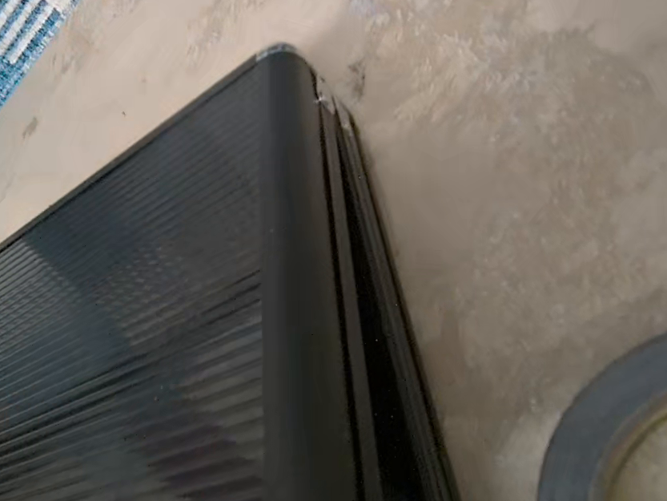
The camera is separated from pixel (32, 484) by 164 mm.
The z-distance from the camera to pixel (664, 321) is 188 mm.
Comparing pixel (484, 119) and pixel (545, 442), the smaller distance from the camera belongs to pixel (545, 442).
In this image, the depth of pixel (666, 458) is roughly 176 mm.
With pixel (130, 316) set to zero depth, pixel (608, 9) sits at 46 mm.
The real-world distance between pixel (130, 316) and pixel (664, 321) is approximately 171 mm.
